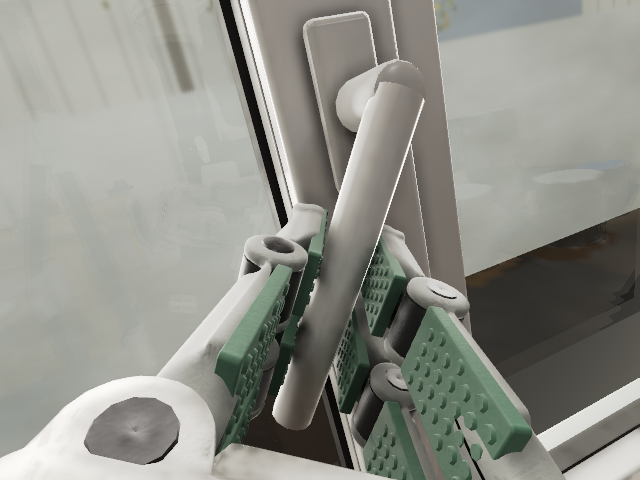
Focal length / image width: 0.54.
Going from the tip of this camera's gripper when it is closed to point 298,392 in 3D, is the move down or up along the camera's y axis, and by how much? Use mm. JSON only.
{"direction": "down", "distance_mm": 33}

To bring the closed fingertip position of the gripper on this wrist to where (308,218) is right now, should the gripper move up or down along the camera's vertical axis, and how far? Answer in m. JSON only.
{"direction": "up", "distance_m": 0.026}

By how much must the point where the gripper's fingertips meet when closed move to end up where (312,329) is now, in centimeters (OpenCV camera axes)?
(-0.7, 1.1, -0.8)

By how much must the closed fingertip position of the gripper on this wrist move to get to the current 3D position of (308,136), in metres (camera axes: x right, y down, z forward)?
(-0.009, -0.064, 0.024)

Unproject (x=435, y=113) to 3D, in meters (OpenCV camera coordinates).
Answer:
(0.063, -0.069, 0.193)

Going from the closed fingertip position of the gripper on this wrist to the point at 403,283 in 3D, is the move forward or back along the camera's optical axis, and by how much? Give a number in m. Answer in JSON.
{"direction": "back", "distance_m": 0.033}

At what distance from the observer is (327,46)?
0.14 metres

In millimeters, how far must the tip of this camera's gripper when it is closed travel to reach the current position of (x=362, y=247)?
24

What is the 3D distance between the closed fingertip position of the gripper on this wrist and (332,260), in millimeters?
18

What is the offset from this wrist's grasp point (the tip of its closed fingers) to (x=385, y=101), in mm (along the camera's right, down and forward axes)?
(16, -62, -19)

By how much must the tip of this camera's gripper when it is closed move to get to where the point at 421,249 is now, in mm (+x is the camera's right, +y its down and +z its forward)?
(48, -14, 55)

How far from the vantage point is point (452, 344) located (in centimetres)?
7.1

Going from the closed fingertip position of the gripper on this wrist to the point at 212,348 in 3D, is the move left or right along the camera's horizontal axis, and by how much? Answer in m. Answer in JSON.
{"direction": "left", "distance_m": 0.020}

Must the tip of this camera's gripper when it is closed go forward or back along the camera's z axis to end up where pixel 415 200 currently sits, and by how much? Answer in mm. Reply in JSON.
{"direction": "forward", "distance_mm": 48}

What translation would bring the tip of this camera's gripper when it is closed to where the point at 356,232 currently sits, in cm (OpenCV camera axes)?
(0.8, -2.2, -1.5)

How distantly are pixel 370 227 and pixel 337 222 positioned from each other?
11 millimetres

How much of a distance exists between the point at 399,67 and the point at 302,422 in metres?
0.12

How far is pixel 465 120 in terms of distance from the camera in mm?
2133

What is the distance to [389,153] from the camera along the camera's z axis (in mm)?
110

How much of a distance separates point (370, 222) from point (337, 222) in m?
0.01
